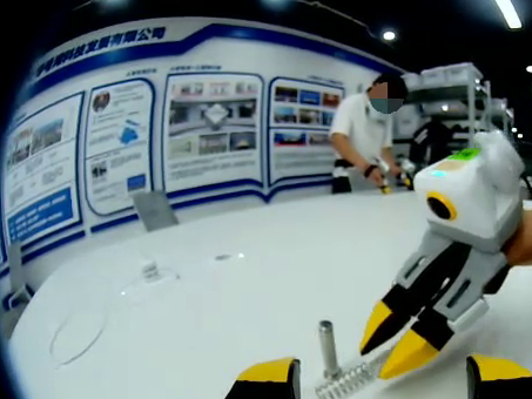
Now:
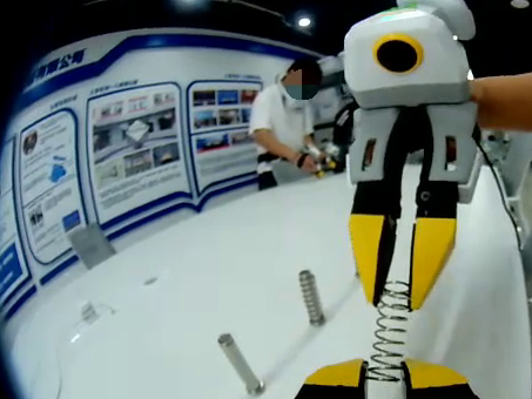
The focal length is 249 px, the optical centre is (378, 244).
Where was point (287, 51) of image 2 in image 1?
[370, 61]
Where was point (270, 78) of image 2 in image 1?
[353, 85]
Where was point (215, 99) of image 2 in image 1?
[297, 97]
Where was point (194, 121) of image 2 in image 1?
[274, 115]
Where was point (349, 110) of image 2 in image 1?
[427, 131]
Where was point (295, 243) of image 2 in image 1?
[373, 252]
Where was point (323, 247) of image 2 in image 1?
[401, 260]
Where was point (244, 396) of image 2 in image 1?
[319, 380]
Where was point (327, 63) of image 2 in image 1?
[410, 80]
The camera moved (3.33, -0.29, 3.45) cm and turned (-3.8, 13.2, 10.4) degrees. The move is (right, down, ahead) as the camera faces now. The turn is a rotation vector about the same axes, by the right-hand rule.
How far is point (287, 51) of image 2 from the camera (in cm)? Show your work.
Match in image 1: (370, 61)
Lens distortion: too large to triangulate
Depth by eye ≈ 225.6 cm
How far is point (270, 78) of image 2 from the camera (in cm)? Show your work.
Match in image 1: (353, 85)
Lens distortion: too large to triangulate
Depth by eye ≈ 220.7 cm
